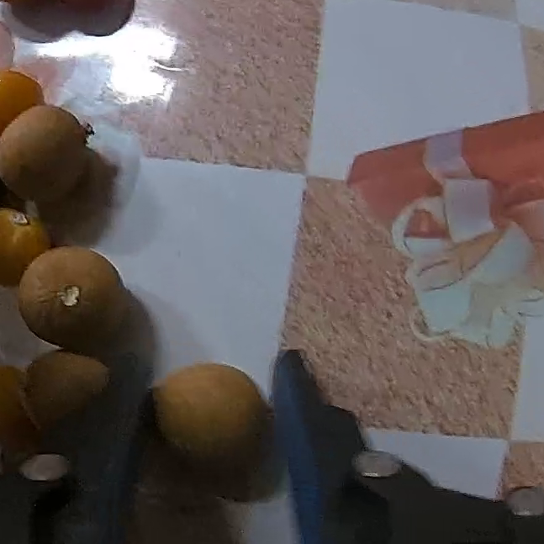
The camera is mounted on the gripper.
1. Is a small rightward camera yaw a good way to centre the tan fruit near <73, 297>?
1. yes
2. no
2
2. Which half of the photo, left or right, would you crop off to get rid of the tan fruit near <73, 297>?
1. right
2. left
2
